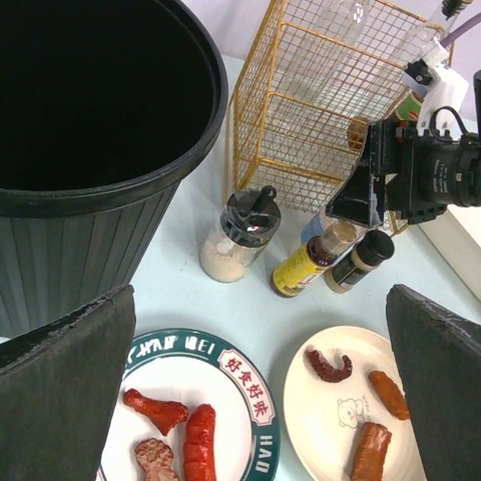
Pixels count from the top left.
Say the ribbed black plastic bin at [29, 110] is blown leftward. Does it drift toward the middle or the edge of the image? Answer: the edge
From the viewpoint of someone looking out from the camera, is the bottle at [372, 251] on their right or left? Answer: right
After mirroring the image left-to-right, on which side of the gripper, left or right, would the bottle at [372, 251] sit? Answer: left
